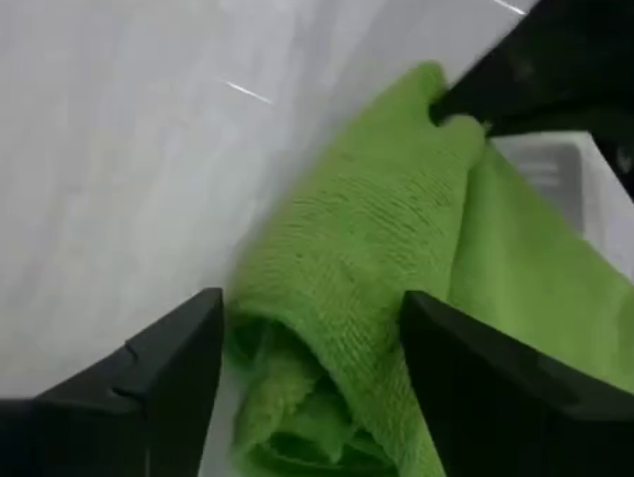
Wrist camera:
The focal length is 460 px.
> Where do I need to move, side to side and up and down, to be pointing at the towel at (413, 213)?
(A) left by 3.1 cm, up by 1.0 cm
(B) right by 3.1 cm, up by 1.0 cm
B
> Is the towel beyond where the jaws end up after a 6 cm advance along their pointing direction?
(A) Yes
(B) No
B
